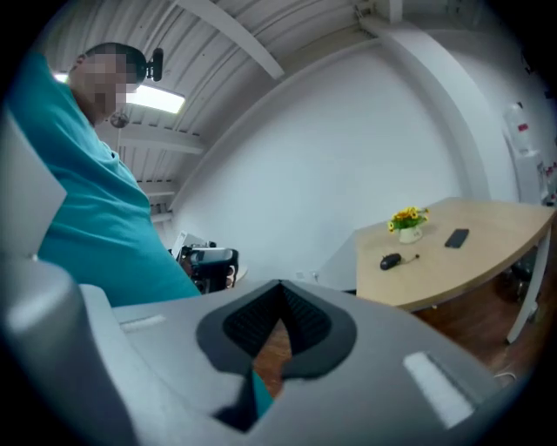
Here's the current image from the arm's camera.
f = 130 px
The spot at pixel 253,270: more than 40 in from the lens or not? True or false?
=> True
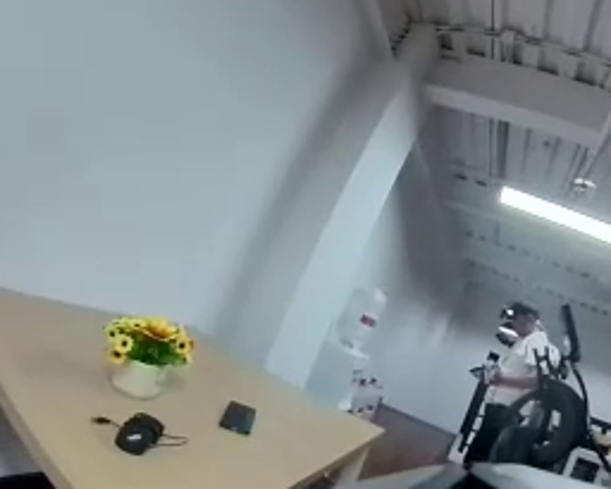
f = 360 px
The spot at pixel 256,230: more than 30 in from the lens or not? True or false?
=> True
